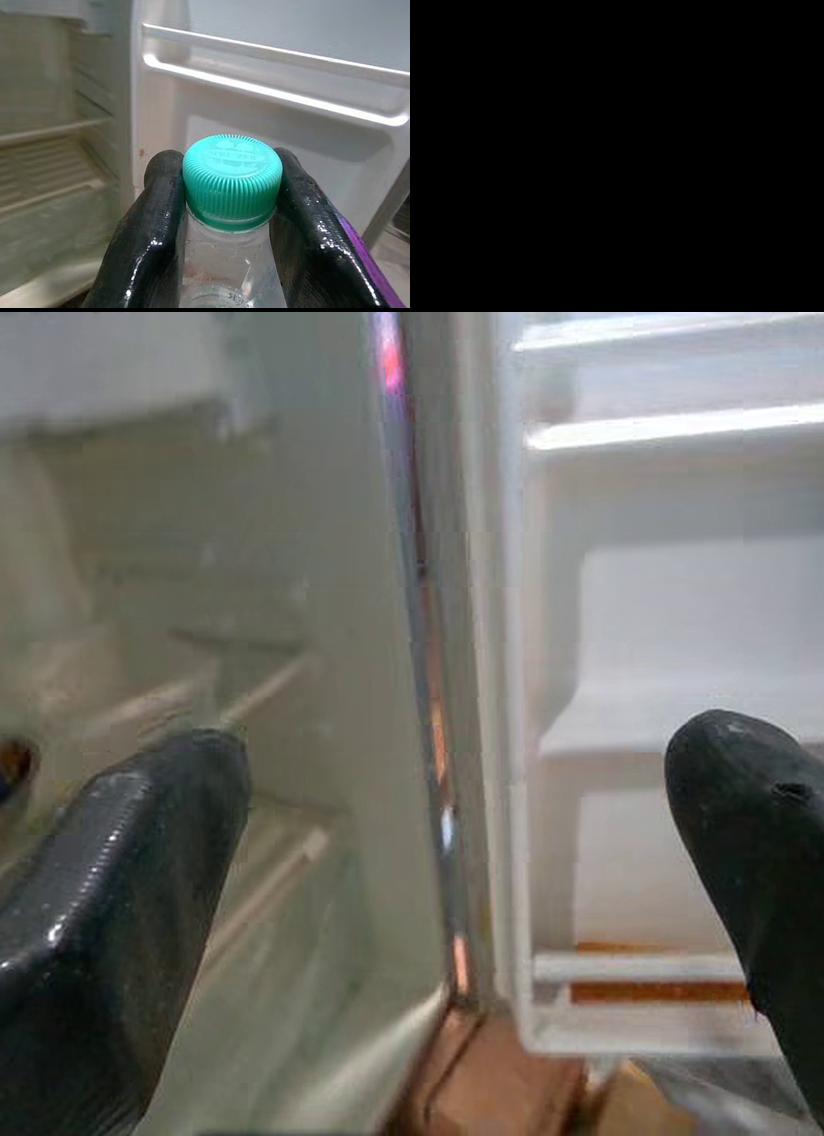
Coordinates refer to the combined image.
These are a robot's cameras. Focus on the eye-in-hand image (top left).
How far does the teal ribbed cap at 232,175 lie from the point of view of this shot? Its depth is about 71 mm.
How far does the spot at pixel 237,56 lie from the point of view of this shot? Its depth is about 305 mm.
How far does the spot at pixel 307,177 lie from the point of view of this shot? Its depth is about 75 mm.
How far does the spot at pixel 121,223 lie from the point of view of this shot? Its depth is about 64 mm.
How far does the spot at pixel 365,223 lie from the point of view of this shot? Its depth is about 291 mm.
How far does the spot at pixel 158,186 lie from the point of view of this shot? Its depth is about 70 mm.
